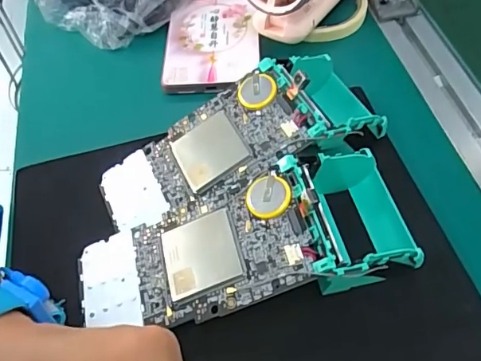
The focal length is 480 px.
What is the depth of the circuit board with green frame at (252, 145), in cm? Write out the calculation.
Endpoints: (101, 189), (352, 92)
Real size ~ 16.6 cm
Size in pixels = sqrt((352 - 101)**2 + (189 - 92)**2) = 269 px
Distance from the camera = focal length * real size / size in pixels = 480 * 16.6 / 269 = 29.6 cm
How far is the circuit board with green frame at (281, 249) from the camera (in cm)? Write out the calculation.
Endpoints: (80, 281), (400, 212)
Real size ~ 17.4 cm
Size in pixels = sqrt((400 - 80)**2 + (281 - 212)**2) = 327 px
Distance from the camera = focal length * real size / size in pixels = 480 * 17.4 / 327 = 25.5 cm
